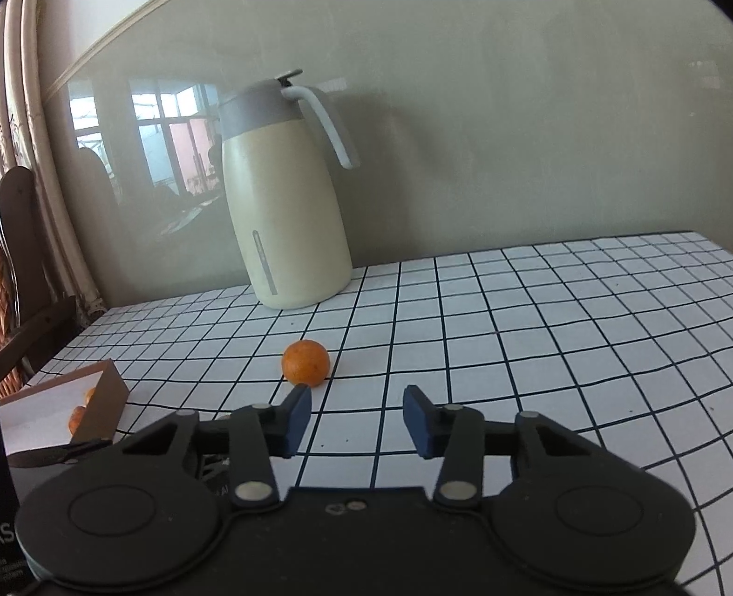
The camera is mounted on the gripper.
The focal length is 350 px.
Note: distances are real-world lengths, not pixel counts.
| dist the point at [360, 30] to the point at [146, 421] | 53.0 centimeters |
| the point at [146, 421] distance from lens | 25.9 centimeters |
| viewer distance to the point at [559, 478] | 5.4 centimeters |
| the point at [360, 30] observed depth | 37.2 centimeters |
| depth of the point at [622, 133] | 36.8 centimeters |
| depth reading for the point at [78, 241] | 57.9 centimeters |
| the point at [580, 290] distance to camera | 31.2 centimeters |
